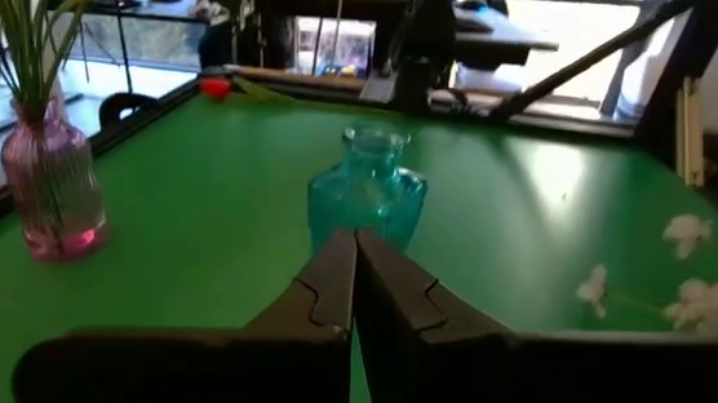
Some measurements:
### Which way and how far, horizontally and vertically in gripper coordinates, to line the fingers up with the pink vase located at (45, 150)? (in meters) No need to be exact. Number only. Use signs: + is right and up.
(-0.21, -0.03)

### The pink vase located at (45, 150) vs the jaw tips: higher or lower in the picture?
higher

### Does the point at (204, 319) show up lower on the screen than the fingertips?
yes

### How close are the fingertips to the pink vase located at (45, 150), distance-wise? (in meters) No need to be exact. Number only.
0.29

